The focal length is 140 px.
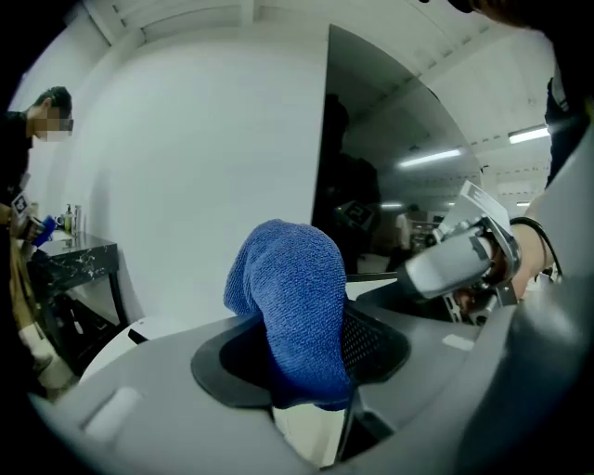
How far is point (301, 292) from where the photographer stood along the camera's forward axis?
0.074 meters

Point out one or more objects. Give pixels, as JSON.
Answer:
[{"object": "cloth", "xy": [292, 316]}]

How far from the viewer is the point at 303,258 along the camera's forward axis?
0.085 meters

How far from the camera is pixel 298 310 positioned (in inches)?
2.74
